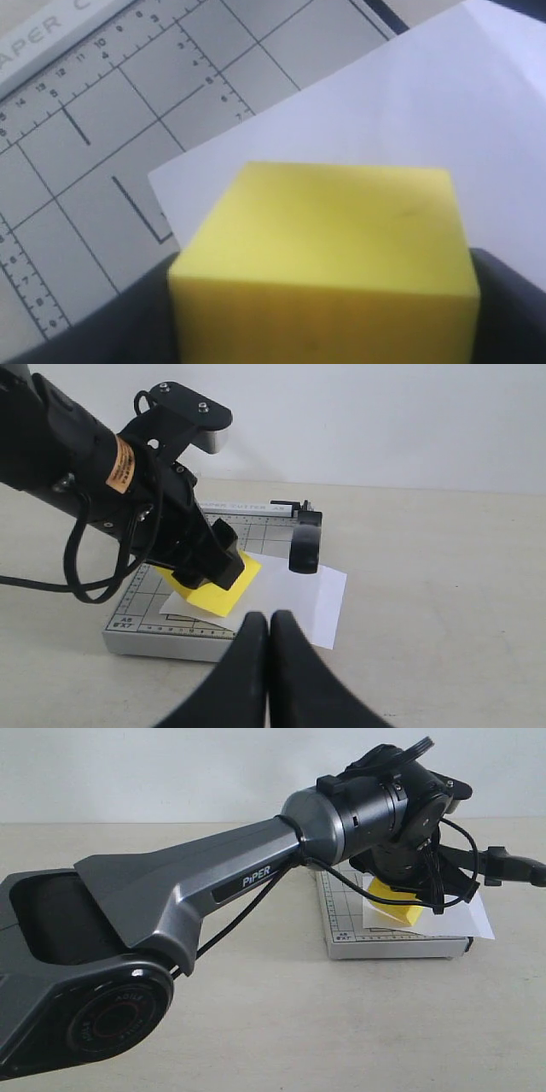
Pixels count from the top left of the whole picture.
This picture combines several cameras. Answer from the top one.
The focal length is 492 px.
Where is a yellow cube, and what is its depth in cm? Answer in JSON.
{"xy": [338, 235], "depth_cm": 11.2}
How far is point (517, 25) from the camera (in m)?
0.203
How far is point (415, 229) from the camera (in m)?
0.115
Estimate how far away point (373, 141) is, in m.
0.188
